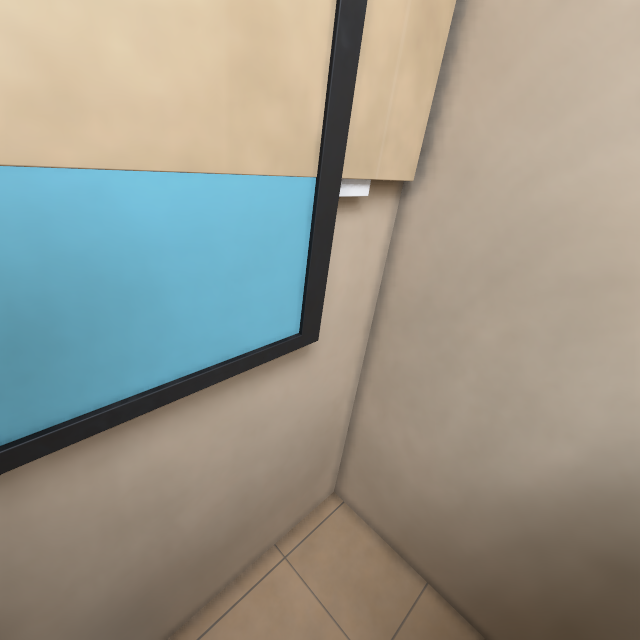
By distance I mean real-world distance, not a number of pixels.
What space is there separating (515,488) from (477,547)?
230 millimetres

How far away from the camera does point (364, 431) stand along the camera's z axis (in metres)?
1.01

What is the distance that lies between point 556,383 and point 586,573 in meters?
0.40

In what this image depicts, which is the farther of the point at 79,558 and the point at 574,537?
the point at 574,537

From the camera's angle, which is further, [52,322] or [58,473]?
[58,473]

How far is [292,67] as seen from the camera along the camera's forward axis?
0.40 meters

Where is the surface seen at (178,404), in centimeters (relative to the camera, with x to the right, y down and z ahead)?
(-22.6, 13.5, 53.8)

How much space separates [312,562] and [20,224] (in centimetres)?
109.7

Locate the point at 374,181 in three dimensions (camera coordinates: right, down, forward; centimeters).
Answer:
(10.6, -26.9, 65.4)

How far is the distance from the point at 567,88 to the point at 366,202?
13.43 inches

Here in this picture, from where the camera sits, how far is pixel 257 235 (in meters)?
0.47

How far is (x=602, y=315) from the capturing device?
545mm

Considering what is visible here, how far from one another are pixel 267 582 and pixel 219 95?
1.13 m

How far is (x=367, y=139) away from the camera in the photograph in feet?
1.78

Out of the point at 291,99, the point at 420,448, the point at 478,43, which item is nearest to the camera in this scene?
the point at 291,99

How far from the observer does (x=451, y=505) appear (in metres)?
0.86

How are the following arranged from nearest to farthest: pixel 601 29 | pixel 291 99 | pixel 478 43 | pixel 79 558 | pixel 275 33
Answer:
pixel 275 33 → pixel 291 99 → pixel 601 29 → pixel 79 558 → pixel 478 43

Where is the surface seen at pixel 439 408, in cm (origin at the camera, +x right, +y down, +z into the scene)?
(28.6, 21.2, 80.7)

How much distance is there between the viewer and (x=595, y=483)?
61.4 cm

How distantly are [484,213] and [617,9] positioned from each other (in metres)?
0.29

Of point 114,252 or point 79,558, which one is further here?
point 79,558

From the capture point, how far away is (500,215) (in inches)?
24.04

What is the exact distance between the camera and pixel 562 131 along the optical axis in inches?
20.52
